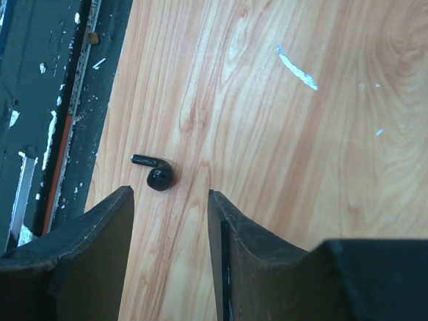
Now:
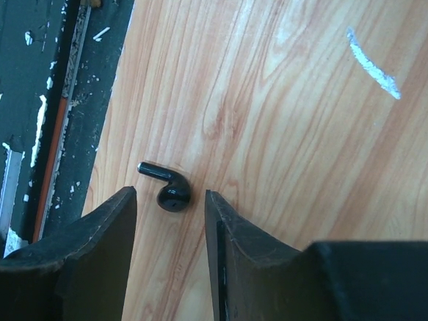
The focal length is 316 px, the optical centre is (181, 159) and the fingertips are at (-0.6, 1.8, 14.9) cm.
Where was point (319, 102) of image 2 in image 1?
[262, 97]
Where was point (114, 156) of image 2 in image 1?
[111, 152]
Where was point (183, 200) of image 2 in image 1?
[167, 178]
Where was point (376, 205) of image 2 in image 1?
[312, 168]
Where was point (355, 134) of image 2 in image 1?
[290, 117]
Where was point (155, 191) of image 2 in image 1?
[145, 175]
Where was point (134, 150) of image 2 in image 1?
[128, 146]
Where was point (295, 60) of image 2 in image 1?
[243, 68]
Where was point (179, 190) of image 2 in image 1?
[163, 170]
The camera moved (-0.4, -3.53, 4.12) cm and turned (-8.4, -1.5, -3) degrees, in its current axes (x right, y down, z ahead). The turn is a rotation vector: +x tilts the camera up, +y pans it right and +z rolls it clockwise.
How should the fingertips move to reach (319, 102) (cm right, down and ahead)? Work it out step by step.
Same point in image 1: (262, 97)
Lens distortion: small
With the camera's turn undone = (262, 97) rotated by (8.4, 1.5, 3) degrees = (279, 51)
Shift in y = 51 − 102 = -51 px
Pixels from centre = 51 − 159 = -108 px
Depth = (focal length × move down − pixels from centre × move ahead) ÷ shift = (316 × (-3.53) − (-108) × 4.12) ÷ (-51) = (-1115.48 − (-444.96)) ÷ (-51) = -670.52 ÷ (-51) = 13.1 cm
Right of the camera = (x − centre x) × depth ÷ focal length = (319 − 181) × 13.1 ÷ 316 = 5.7 cm
Down from the camera = (y − centre y) × depth ÷ focal length = (102 − 159) × 13.1 ÷ 316 = -2.4 cm
Offset = (right, down, depth) − fingertips = (5.7, -2.4, 13.1) − (-0.6, 1.8, 14.9) = (6.3, -4.2, -1.8) cm
Between the fingers? no
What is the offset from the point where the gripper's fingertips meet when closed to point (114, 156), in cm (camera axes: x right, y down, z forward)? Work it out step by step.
Same point in image 1: (111, 152)
Lens distortion: small
With the camera's turn undone = (111, 152) rotated by (8.4, 1.5, 3) degrees = (120, 102)
Shift in y = 102 − 156 = -54 px
Pixels from centre = 102 − 159 = -57 px
Depth = (focal length × move down − pixels from centre × move ahead) ÷ shift = (316 × (-3.53) − (-57) × 4.12) ÷ (-54) = (-1115.48 − (-234.84)) ÷ (-54) = -880.64 ÷ (-54) = 16.3 cm
Right of the camera = (x − centre x) × depth ÷ focal length = (114 − 181) × 16.3 ÷ 316 = -3.5 cm
Down from the camera = (y − centre y) × depth ÷ focal length = (156 − 159) × 16.3 ÷ 316 = -0.2 cm
Offset = (right, down, depth) − fingertips = (-3.5, -0.2, 16.3) − (-0.6, 1.8, 14.9) = (-2.9, -2.0, 1.4) cm
Between the fingers? no
